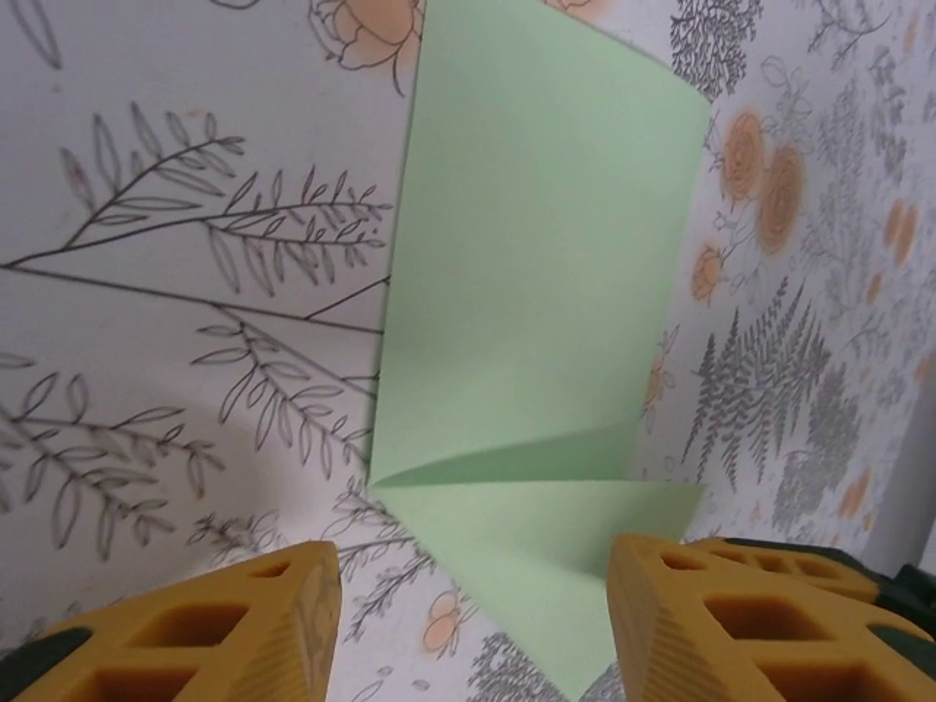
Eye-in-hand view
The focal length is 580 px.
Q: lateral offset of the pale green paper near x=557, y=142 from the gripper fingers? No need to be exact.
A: The left-right offset of the pale green paper near x=557, y=142 with respect to the end effector is 0.02 metres right.
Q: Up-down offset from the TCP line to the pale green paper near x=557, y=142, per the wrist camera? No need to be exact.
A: According to the wrist camera, the pale green paper near x=557, y=142 sits relative to the claw's center line at 0.06 metres up.
